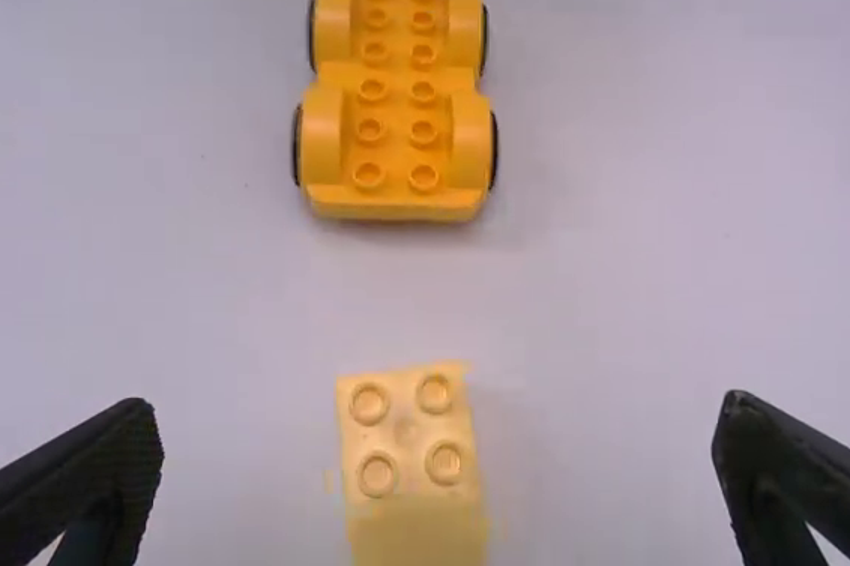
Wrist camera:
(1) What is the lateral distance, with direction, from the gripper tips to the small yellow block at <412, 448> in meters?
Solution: Left by 0.005 m.
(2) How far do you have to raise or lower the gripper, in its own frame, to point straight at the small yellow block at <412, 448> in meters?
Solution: Down by 0.036 m.
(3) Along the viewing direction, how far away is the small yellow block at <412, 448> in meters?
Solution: About 0.137 m.
